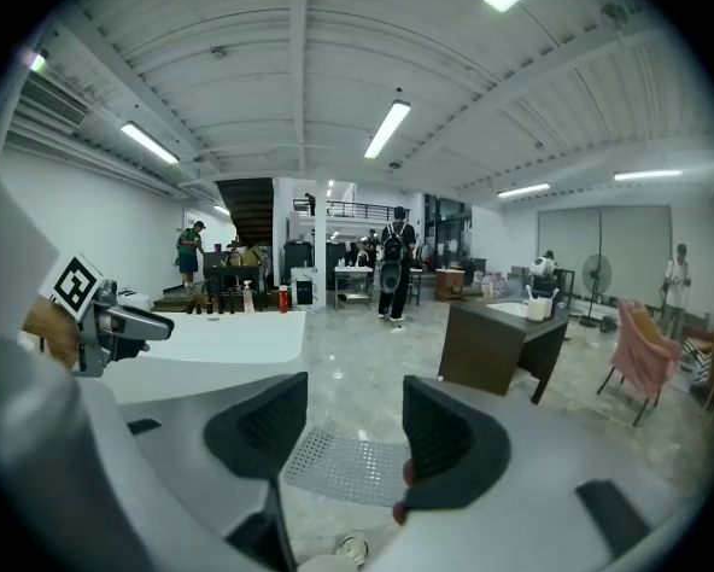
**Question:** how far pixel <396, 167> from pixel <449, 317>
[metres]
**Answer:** It comes to 2.70 m.

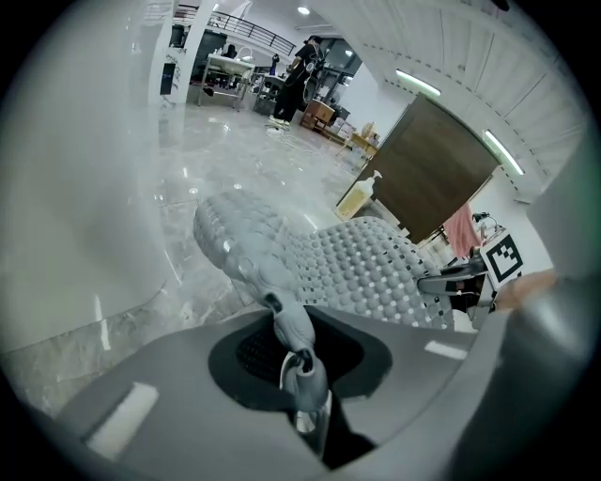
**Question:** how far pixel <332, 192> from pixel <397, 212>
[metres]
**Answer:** It comes to 0.48 m.

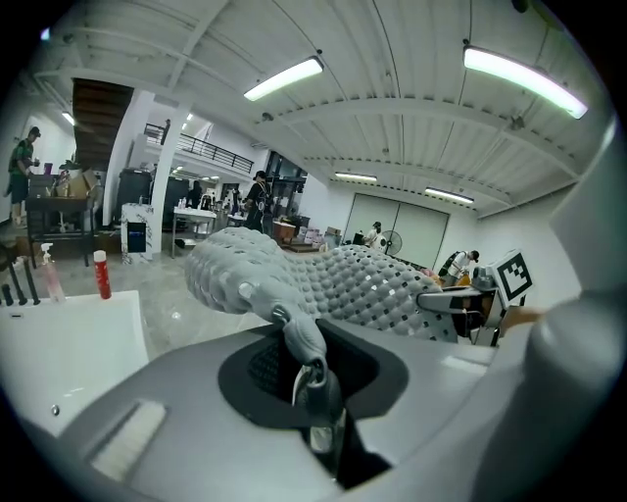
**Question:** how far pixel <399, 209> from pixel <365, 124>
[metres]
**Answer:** It comes to 3.34 m.

